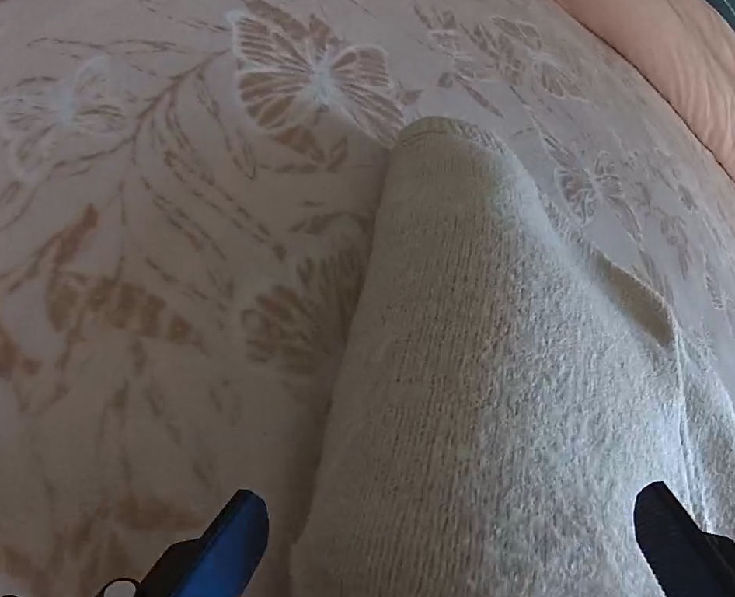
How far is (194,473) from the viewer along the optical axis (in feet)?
0.47

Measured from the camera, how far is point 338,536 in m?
0.12

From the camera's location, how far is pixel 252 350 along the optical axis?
17.5 centimetres

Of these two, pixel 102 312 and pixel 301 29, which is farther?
pixel 301 29

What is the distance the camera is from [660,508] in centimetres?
8.4

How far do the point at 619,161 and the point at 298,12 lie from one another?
374 mm

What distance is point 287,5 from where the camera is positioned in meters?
0.28

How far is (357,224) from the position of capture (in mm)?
230

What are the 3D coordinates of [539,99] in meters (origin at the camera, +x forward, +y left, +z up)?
(0.418, -0.159, 0.199)

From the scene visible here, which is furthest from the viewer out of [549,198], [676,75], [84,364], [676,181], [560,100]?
[676,75]

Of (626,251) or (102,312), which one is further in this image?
(626,251)

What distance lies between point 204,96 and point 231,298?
110mm

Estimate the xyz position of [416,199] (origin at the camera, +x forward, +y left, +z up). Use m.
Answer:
(0.204, -0.020, 0.043)

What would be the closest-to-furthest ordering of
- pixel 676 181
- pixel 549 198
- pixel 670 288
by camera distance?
pixel 549 198, pixel 670 288, pixel 676 181

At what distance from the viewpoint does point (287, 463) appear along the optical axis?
0.528ft

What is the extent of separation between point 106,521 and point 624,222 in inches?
17.51

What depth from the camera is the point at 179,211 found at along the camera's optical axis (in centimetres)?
18.3

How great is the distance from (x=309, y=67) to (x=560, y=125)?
0.27 meters

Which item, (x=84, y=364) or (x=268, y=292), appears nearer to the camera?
(x=84, y=364)

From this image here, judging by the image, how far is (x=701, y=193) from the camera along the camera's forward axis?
65.9 centimetres

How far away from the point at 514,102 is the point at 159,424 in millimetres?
373

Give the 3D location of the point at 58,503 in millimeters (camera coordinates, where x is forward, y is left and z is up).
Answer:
(116, 99, -58)

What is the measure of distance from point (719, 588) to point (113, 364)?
0.574 ft
